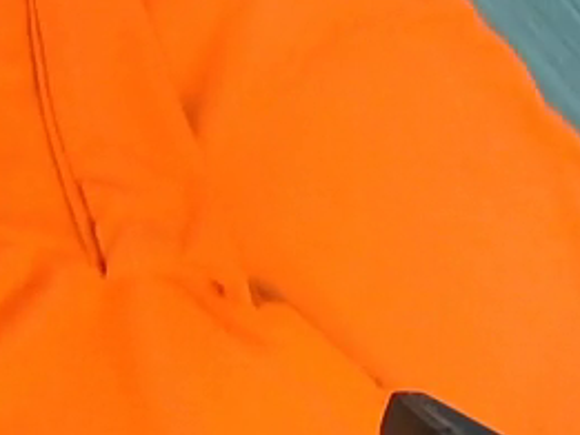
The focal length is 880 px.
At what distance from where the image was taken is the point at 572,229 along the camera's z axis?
523 millimetres

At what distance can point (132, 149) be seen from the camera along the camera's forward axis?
33.9cm

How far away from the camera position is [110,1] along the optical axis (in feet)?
1.085

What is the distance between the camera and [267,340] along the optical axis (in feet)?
1.294

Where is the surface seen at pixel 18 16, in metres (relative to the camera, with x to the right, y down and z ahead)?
(-0.097, -0.072, 0.310)

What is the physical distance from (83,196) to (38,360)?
0.215 ft

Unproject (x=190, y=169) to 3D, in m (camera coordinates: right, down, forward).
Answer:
(-0.041, -0.019, 0.352)

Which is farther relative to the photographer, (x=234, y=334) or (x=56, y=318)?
(x=234, y=334)

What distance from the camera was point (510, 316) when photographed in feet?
1.639

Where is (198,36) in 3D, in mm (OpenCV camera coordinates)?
(-37, -72, 357)

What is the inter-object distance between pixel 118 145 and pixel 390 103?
14.7 cm

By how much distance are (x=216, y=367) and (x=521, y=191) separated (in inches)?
8.13

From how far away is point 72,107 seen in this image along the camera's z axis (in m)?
0.324

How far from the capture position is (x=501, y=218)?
48.5 cm

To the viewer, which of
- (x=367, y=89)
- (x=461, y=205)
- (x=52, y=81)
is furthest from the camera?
(x=461, y=205)

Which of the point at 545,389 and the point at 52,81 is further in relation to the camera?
the point at 545,389

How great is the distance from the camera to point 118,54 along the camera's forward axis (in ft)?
1.093

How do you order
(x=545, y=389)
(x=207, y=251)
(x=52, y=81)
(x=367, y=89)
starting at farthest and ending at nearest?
(x=545, y=389), (x=367, y=89), (x=207, y=251), (x=52, y=81)

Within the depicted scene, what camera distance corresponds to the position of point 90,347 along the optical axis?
336 mm

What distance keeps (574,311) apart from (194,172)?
0.922 ft

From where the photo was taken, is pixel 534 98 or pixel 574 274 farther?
pixel 574 274

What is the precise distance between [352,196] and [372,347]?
0.077 metres

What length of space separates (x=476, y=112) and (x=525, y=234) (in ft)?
0.262
